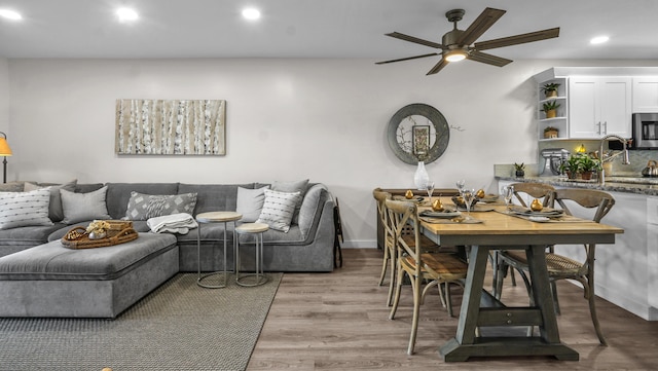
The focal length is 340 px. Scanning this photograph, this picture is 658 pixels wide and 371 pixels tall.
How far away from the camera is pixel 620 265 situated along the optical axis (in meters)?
2.60

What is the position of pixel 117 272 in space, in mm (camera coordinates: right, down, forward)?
(-1508, 624, 2410)

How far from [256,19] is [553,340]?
3.45 metres

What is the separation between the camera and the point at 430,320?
2.36 metres

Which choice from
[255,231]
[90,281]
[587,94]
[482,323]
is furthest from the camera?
[587,94]

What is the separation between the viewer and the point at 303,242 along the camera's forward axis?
343 cm

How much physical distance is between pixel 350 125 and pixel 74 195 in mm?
3331

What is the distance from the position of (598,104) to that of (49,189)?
6485 mm

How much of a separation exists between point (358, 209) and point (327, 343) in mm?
2609

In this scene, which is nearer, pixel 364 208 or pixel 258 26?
pixel 258 26

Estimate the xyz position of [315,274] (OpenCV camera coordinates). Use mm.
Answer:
(-139, 896, 3385)

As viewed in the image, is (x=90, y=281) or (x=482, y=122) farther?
(x=482, y=122)

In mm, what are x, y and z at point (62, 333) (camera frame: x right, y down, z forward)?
(-1711, 950, 2166)

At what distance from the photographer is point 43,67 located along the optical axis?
445 cm

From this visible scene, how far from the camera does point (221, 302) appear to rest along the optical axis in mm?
2674

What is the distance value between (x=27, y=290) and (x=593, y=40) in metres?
5.78

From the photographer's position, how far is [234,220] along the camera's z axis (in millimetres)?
3053

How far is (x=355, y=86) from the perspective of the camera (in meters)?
4.51

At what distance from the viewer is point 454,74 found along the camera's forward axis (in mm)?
4500

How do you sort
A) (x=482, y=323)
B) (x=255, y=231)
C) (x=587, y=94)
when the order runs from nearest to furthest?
(x=482, y=323) → (x=255, y=231) → (x=587, y=94)

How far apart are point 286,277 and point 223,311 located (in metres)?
0.87

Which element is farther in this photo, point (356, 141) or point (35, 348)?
point (356, 141)

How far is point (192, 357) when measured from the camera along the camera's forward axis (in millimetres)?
1886
